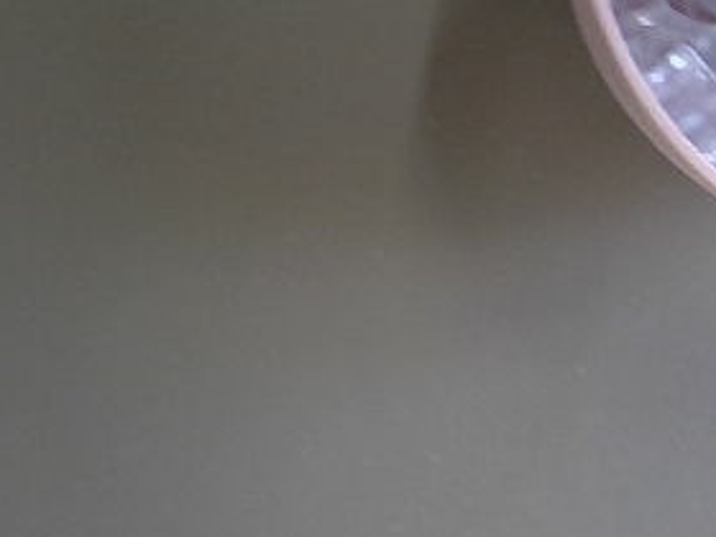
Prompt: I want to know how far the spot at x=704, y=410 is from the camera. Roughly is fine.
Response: Approximately 39 cm

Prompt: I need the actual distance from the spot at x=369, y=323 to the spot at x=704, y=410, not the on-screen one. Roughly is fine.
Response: Approximately 11 cm

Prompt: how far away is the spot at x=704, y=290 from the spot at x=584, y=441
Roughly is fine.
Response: Approximately 6 cm

